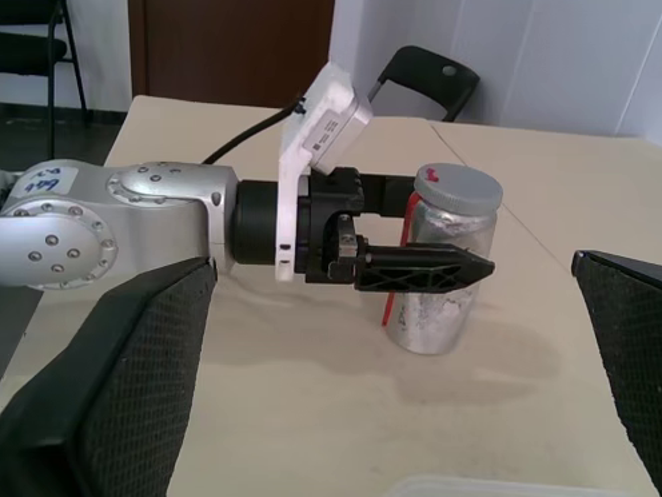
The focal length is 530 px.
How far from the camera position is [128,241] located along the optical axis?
24.9cm

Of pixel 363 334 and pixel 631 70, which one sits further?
pixel 631 70

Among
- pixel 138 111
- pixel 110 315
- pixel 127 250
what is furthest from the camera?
pixel 138 111

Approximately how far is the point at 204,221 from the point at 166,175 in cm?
2.9

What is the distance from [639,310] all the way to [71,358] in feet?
0.26

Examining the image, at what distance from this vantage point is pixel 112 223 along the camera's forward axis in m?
0.24

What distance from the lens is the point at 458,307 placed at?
30.2 centimetres

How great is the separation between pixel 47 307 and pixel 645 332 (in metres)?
0.32

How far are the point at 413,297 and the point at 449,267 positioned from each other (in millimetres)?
45

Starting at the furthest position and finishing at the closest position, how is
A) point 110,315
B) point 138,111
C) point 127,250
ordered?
point 138,111 > point 127,250 > point 110,315

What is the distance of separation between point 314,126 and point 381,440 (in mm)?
156

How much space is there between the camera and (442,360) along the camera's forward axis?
31.8 centimetres

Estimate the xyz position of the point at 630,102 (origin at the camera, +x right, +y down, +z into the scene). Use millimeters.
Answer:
(480, -234, 804)

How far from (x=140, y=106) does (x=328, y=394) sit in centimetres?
47.7

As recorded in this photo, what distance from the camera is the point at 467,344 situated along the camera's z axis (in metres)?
0.33

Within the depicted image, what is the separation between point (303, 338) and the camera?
1.042 ft

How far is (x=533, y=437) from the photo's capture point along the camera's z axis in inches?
10.90

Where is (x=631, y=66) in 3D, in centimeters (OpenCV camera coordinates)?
(48.0, -29.1, 79.7)

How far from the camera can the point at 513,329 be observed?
0.35 metres

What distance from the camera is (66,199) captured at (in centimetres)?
23.5

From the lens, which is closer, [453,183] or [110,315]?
[110,315]

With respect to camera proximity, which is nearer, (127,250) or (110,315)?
(110,315)

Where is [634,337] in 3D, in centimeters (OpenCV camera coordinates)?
(4.7, 1.4, 8.0)
